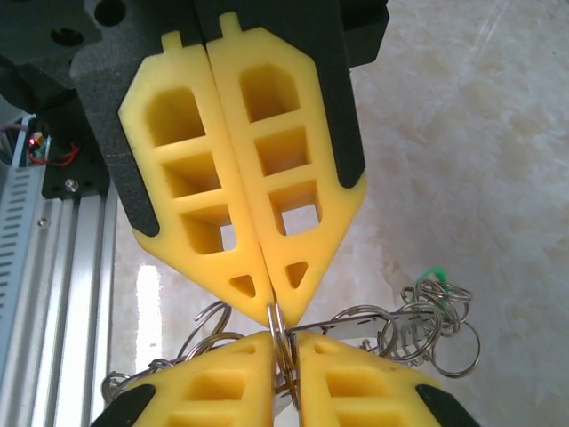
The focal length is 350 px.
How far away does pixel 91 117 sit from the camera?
0.235ft

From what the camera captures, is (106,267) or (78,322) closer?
(78,322)

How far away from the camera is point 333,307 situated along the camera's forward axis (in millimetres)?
330

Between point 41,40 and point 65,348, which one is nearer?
point 41,40

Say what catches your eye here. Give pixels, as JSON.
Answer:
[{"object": "green key", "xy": [435, 271]}]

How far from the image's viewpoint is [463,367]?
0.995ft

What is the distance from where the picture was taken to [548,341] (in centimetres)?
31.3

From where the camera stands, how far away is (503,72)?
48.3cm

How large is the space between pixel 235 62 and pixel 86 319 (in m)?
0.337

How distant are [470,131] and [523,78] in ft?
0.446

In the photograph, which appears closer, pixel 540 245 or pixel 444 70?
pixel 540 245

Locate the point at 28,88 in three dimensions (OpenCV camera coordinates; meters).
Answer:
(-0.242, -0.121, 0.326)

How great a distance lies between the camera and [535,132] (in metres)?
0.430

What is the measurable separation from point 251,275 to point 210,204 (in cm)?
1.9

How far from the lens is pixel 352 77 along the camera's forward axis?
0.481 meters

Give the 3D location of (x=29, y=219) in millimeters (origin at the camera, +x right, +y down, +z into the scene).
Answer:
(-278, 2, 377)

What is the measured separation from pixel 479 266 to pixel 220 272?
13.48 inches

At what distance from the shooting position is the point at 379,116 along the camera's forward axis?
0.445m
